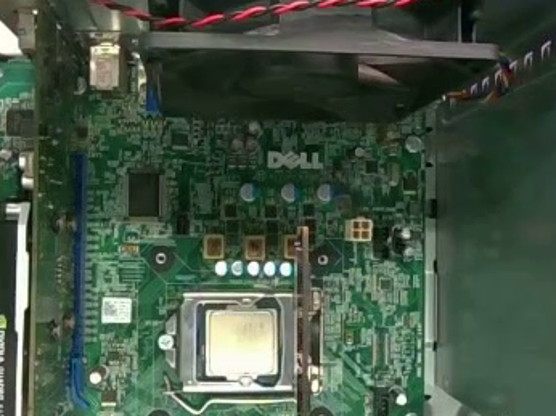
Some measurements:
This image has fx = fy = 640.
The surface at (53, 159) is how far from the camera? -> Roughly 23.9 centimeters.
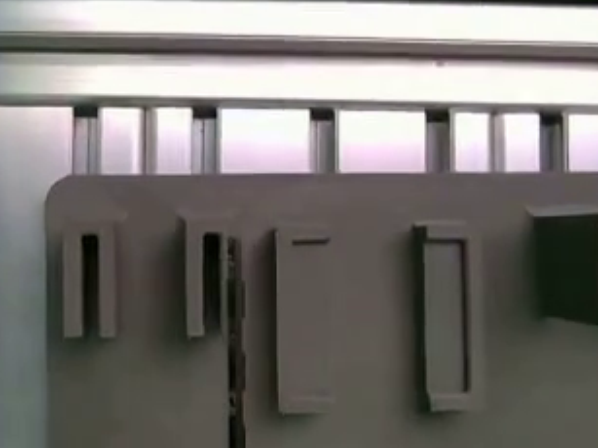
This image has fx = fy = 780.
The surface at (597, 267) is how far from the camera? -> Roughly 23.6 centimeters.
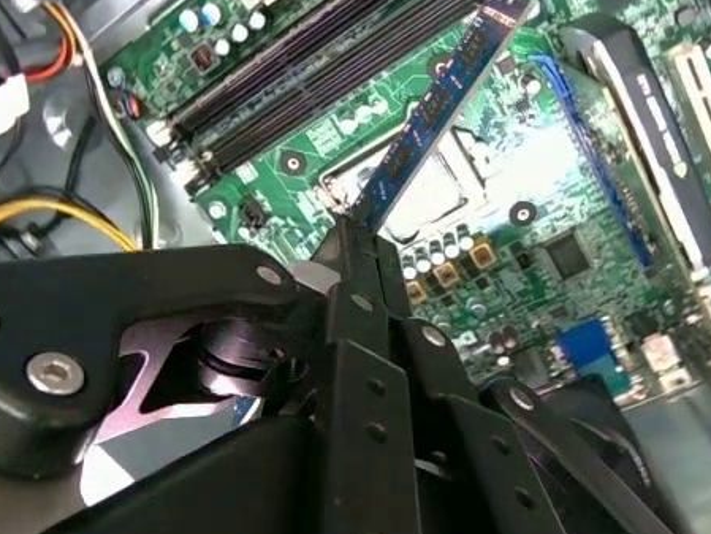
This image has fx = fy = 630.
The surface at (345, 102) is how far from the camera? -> Roughly 27.3 centimeters.
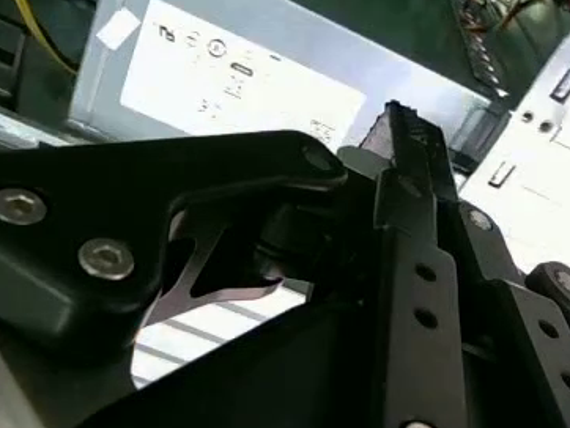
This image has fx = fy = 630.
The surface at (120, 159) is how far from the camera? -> Roughly 9.7 centimeters.
